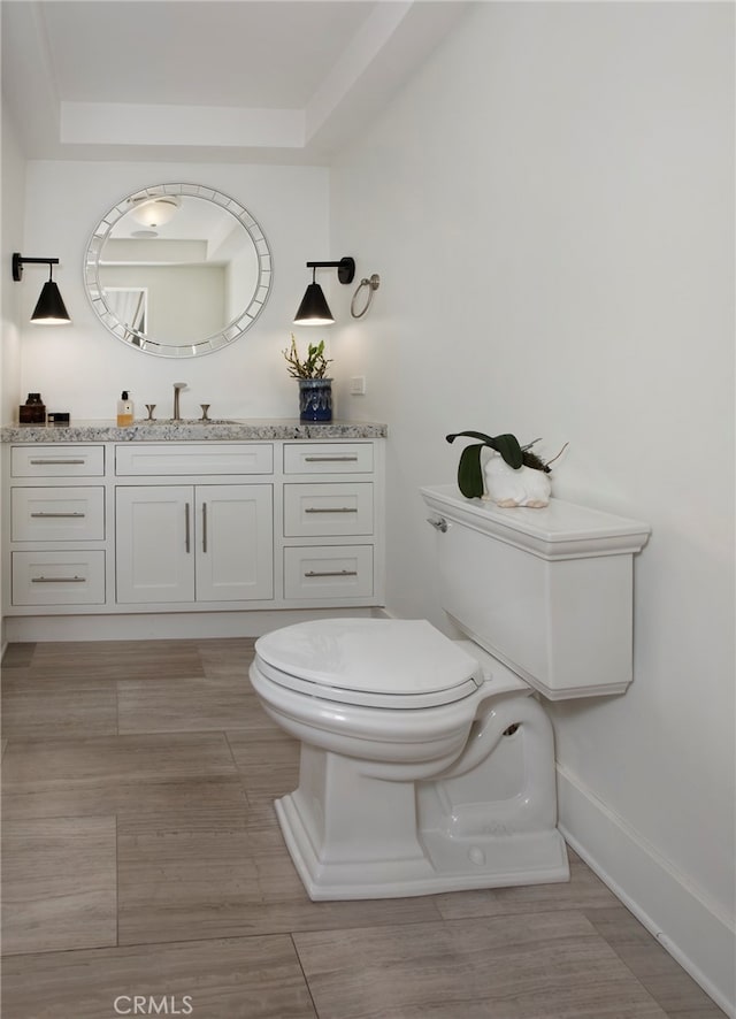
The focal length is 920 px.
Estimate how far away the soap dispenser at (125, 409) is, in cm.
388.7
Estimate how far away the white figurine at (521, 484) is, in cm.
204.5
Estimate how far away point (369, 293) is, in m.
3.789
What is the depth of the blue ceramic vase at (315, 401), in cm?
415.6
